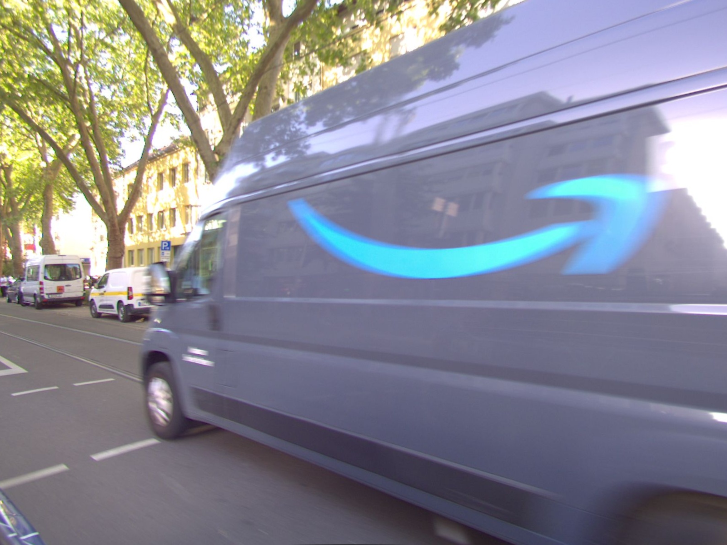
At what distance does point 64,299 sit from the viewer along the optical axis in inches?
854

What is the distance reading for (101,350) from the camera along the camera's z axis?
9.32 m

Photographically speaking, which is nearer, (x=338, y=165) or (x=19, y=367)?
(x=338, y=165)

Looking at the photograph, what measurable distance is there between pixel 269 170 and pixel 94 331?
12281mm

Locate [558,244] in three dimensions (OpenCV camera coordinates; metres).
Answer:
(0.71, -0.10, 1.68)

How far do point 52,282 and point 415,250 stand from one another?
80.3ft

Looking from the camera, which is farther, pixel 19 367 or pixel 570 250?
pixel 19 367

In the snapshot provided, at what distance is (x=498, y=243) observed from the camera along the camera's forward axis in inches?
72.9

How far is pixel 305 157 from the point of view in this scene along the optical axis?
9.27ft

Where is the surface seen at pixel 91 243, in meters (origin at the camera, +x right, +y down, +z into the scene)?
(-35.23, -3.71, 57.81)

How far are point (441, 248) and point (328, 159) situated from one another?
3.22 ft

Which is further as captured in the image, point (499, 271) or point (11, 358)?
point (11, 358)

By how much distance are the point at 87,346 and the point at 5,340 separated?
3.06 metres

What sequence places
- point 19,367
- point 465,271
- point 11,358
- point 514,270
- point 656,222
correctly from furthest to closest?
point 11,358 → point 19,367 → point 465,271 → point 514,270 → point 656,222

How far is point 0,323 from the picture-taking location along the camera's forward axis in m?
15.8

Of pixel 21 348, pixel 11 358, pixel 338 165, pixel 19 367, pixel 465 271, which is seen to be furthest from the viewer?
pixel 21 348

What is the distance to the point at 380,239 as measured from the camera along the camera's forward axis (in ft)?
7.50

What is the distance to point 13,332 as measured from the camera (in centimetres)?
1264

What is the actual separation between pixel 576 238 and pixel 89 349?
10.5m

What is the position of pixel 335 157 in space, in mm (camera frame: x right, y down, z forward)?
(-167, -656, 2650)

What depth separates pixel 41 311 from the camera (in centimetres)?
2173

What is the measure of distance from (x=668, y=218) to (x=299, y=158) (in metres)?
2.02

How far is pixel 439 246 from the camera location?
6.79 feet
